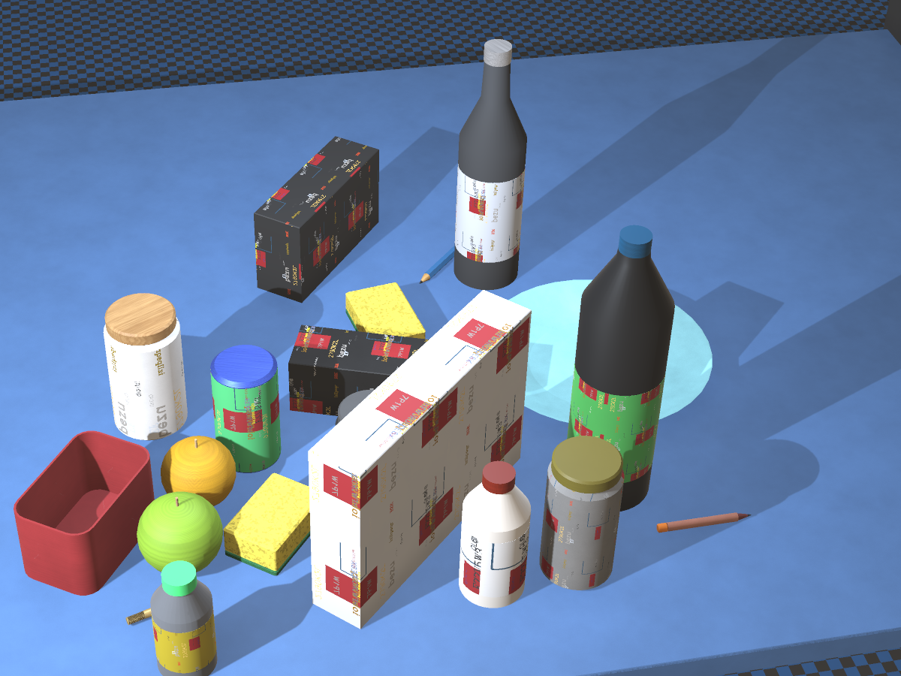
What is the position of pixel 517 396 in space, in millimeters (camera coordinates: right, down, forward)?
(67, 58, 1700)

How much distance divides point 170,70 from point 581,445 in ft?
7.34

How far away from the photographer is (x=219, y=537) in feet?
5.29

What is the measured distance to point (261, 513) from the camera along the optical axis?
164.7cm

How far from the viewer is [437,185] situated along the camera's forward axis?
7.080ft

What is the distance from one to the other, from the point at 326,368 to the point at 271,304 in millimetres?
213

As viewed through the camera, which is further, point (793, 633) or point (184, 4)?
point (184, 4)

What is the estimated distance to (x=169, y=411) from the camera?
175.5 centimetres

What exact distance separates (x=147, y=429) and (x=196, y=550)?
211 mm

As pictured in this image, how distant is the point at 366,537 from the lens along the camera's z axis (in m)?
1.52

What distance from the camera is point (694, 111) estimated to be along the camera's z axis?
2.31m

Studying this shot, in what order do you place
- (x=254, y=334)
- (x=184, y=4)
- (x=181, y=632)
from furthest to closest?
(x=184, y=4), (x=254, y=334), (x=181, y=632)

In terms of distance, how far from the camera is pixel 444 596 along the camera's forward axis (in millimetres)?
1620

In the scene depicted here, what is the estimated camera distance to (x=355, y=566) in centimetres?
153.6

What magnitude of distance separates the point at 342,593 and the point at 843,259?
824 mm

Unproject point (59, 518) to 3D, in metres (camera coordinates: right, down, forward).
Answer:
(-0.383, 0.177, 1.672)

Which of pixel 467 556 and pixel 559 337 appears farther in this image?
pixel 559 337

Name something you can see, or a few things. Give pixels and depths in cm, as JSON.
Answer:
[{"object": "jar", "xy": [145, 366], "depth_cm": 170.5}]
